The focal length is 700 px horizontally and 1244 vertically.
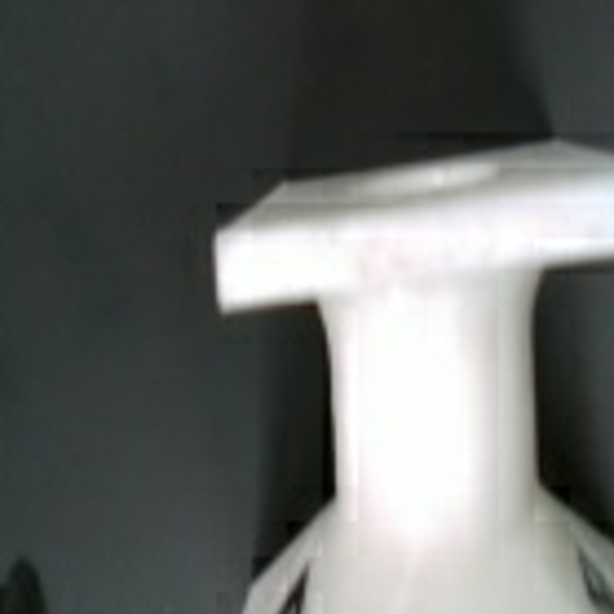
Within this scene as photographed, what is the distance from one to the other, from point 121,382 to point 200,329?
20 mm

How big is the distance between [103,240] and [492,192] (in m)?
0.093

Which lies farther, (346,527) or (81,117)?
(81,117)

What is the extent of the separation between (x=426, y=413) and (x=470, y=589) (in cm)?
1.6

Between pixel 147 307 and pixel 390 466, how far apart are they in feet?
0.224

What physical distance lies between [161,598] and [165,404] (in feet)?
0.099

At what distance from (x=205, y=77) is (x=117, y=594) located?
3.02 inches

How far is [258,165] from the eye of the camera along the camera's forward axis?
14.4 cm

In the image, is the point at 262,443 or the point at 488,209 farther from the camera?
the point at 262,443

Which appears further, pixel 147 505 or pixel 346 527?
pixel 147 505

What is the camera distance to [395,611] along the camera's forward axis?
0.104m

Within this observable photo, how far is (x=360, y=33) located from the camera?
136 mm

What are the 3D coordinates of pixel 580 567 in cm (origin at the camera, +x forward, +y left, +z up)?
(10.8, -4.3, -2.3)

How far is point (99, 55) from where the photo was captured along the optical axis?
5.58 inches

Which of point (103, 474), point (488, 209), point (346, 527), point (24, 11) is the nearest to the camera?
point (488, 209)

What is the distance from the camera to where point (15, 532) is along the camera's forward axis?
0.170 metres

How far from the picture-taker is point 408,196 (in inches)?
3.66

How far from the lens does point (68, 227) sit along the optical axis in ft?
0.495

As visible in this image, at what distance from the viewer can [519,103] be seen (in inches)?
5.37

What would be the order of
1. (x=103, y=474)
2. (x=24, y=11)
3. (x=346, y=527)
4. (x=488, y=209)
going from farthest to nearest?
1. (x=103, y=474)
2. (x=24, y=11)
3. (x=346, y=527)
4. (x=488, y=209)

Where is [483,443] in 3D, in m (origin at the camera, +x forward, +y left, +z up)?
(0.103, -0.026, -0.011)

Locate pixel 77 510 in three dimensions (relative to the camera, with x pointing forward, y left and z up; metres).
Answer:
(0.167, 0.054, -0.027)

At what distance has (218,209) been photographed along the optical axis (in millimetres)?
147
